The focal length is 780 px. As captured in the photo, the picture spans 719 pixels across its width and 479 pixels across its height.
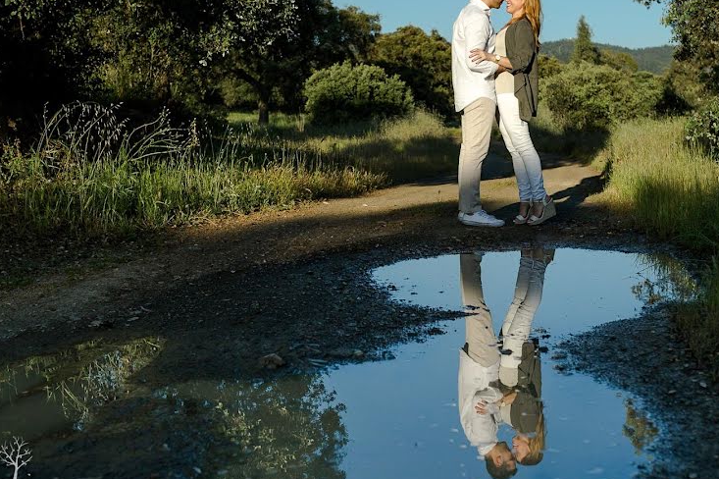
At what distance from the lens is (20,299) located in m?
5.88

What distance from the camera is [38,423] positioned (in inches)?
137

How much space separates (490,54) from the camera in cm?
773

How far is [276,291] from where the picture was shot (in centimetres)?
582

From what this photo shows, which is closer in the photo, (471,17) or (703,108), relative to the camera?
(471,17)

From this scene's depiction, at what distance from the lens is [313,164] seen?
13.8 metres

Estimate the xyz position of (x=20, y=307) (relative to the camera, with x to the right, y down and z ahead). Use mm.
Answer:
(-2401, 481, 5660)

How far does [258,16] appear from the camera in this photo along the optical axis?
10828 mm

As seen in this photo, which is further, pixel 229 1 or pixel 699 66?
pixel 699 66

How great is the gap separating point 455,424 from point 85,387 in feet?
6.20

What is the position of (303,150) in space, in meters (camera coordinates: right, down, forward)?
(-1.09, -1.74, 15.36)

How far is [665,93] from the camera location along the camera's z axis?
1323 inches

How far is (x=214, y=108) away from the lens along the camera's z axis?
61.7ft

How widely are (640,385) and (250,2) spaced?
8446mm

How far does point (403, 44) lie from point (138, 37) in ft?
146

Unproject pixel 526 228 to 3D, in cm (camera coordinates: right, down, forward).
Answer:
(171, -12, 797)

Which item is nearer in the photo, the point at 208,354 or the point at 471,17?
the point at 208,354

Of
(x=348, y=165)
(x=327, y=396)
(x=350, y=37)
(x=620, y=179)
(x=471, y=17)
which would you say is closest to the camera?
(x=327, y=396)

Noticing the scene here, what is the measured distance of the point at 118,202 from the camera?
8.74 metres

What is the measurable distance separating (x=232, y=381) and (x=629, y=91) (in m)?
28.9

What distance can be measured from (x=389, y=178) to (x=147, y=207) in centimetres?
631

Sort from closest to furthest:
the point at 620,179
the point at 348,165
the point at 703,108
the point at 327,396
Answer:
the point at 327,396
the point at 620,179
the point at 703,108
the point at 348,165

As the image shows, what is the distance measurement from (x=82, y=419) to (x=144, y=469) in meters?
0.69
